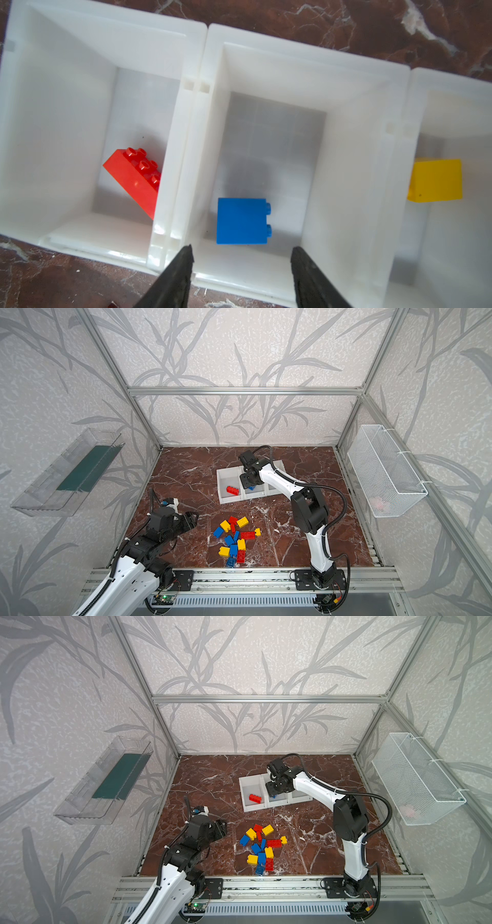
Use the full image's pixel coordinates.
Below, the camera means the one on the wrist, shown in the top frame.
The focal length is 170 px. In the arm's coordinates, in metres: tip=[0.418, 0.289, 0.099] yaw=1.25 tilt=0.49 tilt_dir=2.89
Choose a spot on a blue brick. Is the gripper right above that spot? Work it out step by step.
Blue brick: pixel (241, 221)
Spot straight below the gripper: (240, 220)
Error right in the image ≈ 0.000 m
Error up in the image ≈ -0.001 m
Image right, in the arm's axes = (cos(yaw), sin(yaw)) = (cos(1.25), sin(1.25)) = (0.315, 0.949)
Image up, in the arm's axes = (-sin(yaw), cos(yaw)) = (-0.949, 0.315)
Move = error right * image right + error up * image up = 0.000 * (0.315, 0.949) + (-0.001) * (-0.949, 0.315) = (0.001, 0.000) m
New position = tip + move = (0.418, 0.289) + (0.001, 0.000) = (0.419, 0.289) m
Distance to move = sqrt(0.001^2 + 0.000^2) = 0.001 m
Lined up (within 0.02 m)? 0.001 < 0.02, so yes
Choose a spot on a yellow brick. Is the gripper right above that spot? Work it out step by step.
Yellow brick: pixel (436, 180)
Spot straight below the gripper: (240, 220)
Error right in the image ≈ 0.163 m
Error up in the image ≈ 0.031 m
Image right, in the arm's axes = (cos(yaw), sin(yaw)) = (cos(1.25), sin(1.25)) = (0.315, 0.949)
Image up, in the arm's axes = (-sin(yaw), cos(yaw)) = (-0.949, 0.315)
Move = error right * image right + error up * image up = 0.163 * (0.315, 0.949) + 0.031 * (-0.949, 0.315) = (0.022, 0.164) m
New position = tip + move = (0.418, 0.289) + (0.022, 0.164) = (0.440, 0.453) m
Distance to move = sqrt(0.022^2 + 0.164^2) = 0.165 m
Lined up (within 0.02 m)? 0.165 >= 0.02, so no
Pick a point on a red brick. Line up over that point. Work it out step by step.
Red brick: pixel (134, 178)
Spot straight below the gripper: (240, 220)
Error right in the image ≈ -0.092 m
Error up in the image ≈ 0.033 m
Image right, in the arm's axes = (cos(yaw), sin(yaw)) = (cos(1.25), sin(1.25)) = (0.315, 0.949)
Image up, in the arm's axes = (-sin(yaw), cos(yaw)) = (-0.949, 0.315)
Move = error right * image right + error up * image up = -0.092 * (0.315, 0.949) + 0.033 * (-0.949, 0.315) = (-0.060, -0.077) m
New position = tip + move = (0.418, 0.289) + (-0.060, -0.077) = (0.358, 0.212) m
Distance to move = sqrt((-0.060)^2 + (-0.077)^2) = 0.098 m
Lined up already (within 0.02 m)? 0.098 >= 0.02, so no
